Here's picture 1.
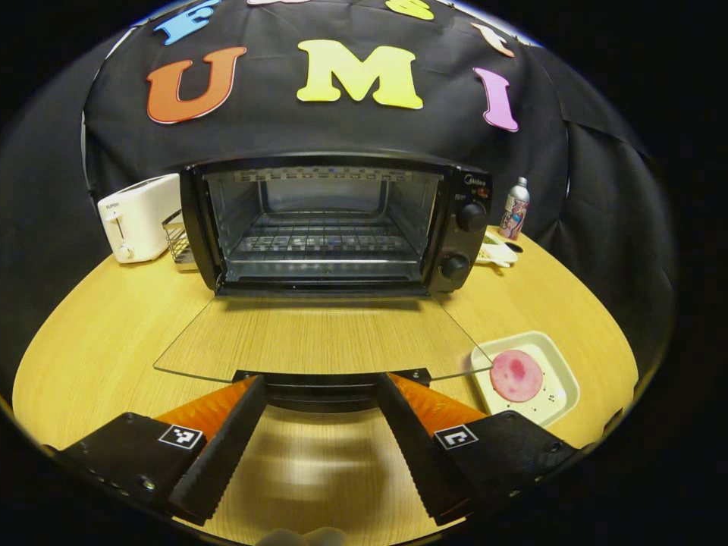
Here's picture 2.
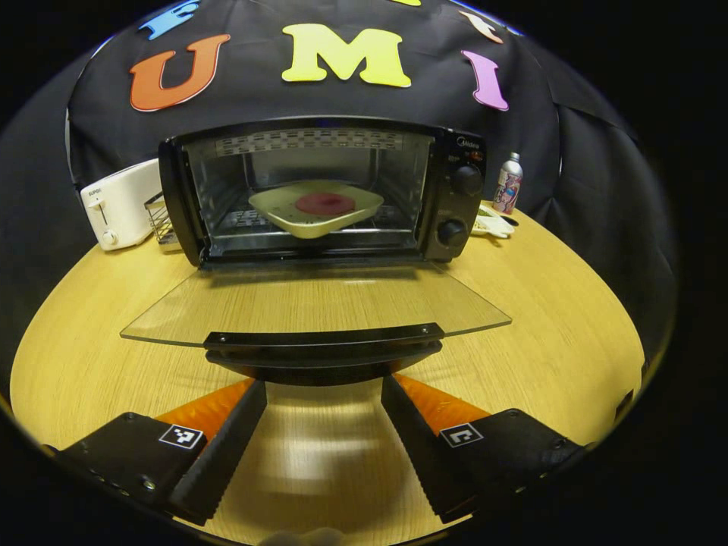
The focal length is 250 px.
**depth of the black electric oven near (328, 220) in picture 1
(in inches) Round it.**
~16 inches

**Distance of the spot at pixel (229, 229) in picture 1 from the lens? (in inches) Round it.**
~10 inches

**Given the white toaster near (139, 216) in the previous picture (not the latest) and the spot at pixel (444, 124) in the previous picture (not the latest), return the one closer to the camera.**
the white toaster near (139, 216) in the previous picture (not the latest)

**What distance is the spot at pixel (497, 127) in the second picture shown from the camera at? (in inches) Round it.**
~21 inches

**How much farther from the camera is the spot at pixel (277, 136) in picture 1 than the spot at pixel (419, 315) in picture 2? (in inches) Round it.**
9 inches

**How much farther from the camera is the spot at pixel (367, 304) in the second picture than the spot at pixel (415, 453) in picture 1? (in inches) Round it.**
6 inches

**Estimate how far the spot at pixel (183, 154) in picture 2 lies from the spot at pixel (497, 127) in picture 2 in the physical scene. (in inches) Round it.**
~31 inches

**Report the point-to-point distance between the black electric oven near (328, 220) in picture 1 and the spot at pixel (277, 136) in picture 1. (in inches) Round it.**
~12 inches

